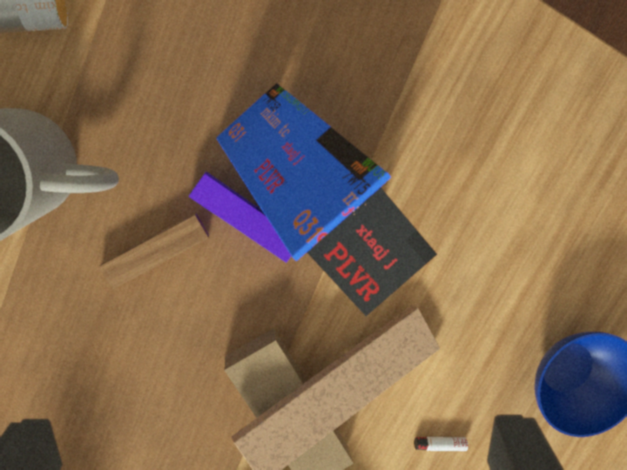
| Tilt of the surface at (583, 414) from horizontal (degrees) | 56 deg |
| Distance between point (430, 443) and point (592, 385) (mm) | 145 millimetres |
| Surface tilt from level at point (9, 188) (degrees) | 0 deg |
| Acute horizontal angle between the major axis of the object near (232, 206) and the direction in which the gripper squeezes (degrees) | 37 deg |
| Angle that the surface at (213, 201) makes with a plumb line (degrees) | 90 deg |
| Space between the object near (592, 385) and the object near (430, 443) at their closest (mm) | 66 millimetres |
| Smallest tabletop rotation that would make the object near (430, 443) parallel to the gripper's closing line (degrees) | 6 deg |
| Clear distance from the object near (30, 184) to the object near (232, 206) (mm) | 49 millimetres |
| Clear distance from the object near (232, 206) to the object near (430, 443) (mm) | 191 millimetres |
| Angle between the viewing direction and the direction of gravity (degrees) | 15 deg |
